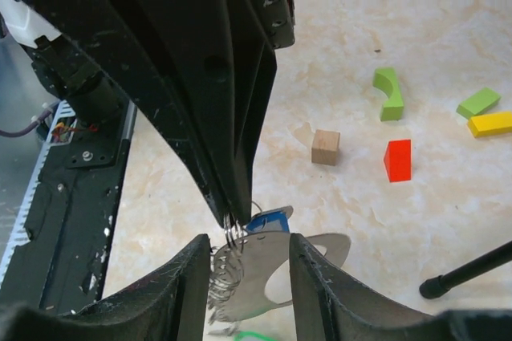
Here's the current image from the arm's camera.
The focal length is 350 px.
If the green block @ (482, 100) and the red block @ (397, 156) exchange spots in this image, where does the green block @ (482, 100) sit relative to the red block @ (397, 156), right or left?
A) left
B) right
A
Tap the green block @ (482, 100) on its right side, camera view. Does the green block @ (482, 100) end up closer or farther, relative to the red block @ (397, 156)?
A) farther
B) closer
B
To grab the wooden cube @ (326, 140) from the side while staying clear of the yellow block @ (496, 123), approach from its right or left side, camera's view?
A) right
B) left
B
